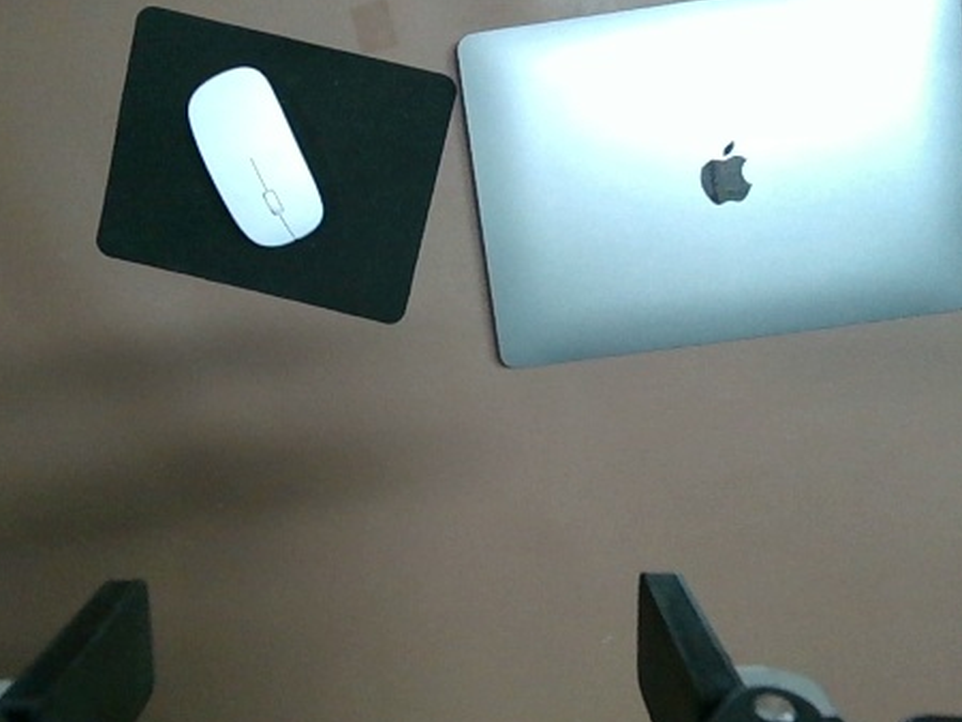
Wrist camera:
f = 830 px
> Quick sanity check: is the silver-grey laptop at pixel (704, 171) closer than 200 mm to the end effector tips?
No.
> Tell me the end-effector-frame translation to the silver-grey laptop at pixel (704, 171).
165 mm right, then 100 mm up, then 353 mm forward.
